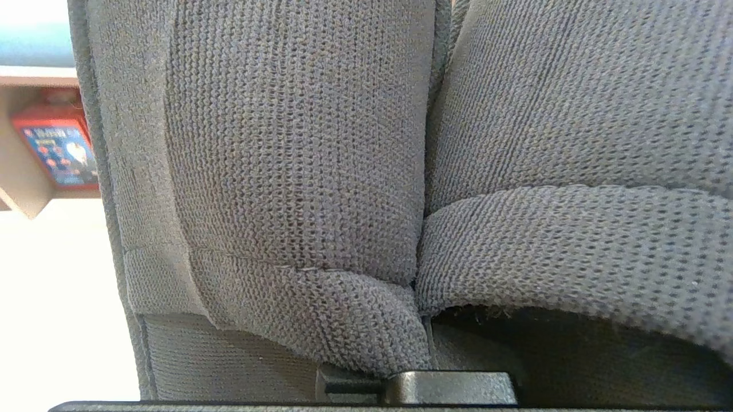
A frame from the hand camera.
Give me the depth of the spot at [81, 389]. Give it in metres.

0.655

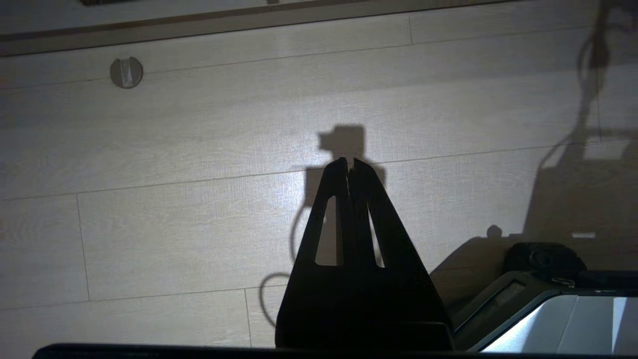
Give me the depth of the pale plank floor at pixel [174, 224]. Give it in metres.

0.578

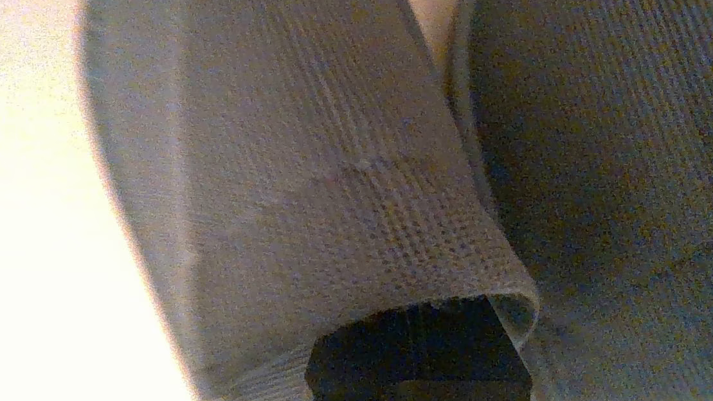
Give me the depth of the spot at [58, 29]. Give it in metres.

0.144

